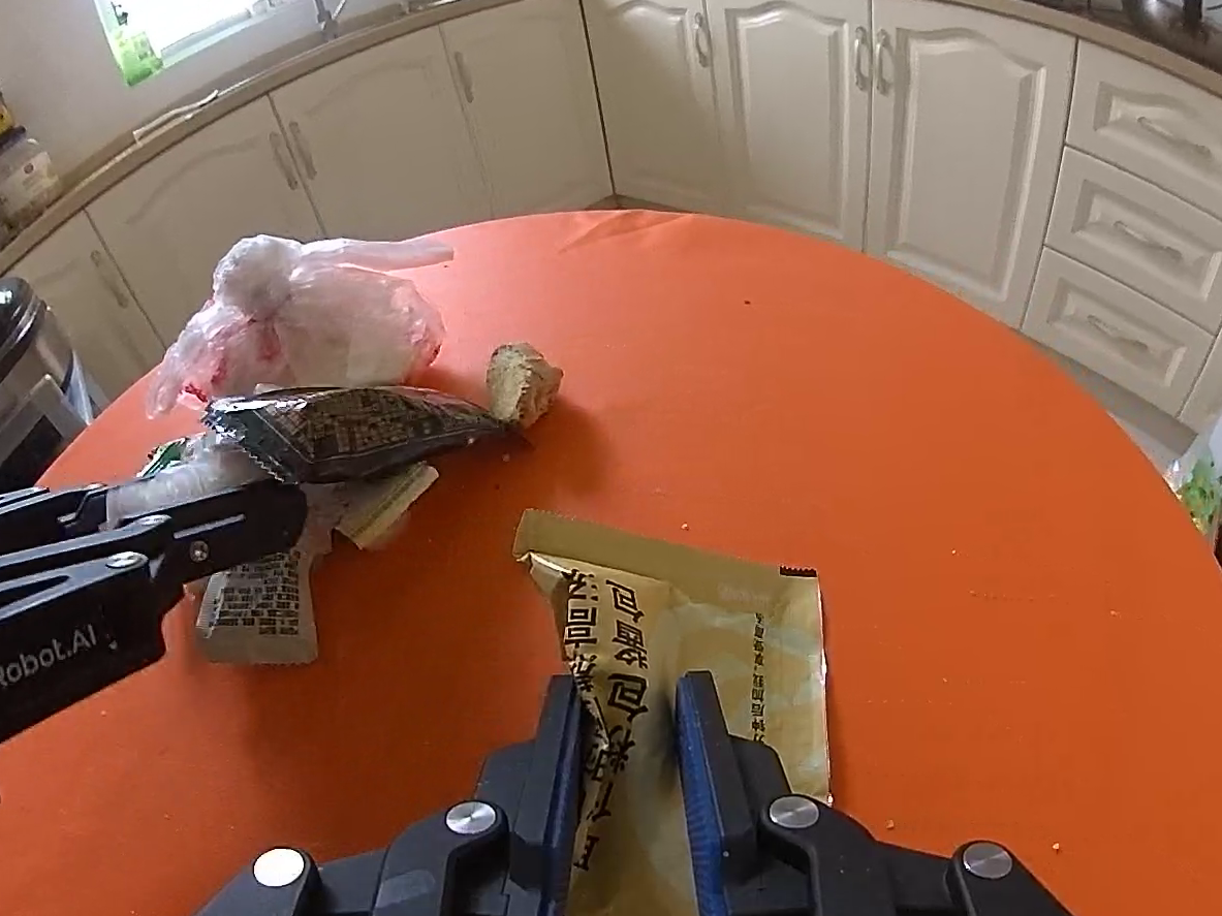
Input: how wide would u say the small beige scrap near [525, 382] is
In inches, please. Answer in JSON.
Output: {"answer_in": 1.0}
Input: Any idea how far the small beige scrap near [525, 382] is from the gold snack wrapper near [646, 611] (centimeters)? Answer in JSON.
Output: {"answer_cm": 10.0}
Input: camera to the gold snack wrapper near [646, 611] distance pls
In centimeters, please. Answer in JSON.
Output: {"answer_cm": 13.2}
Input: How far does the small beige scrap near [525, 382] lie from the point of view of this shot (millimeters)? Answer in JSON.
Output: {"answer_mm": 199}
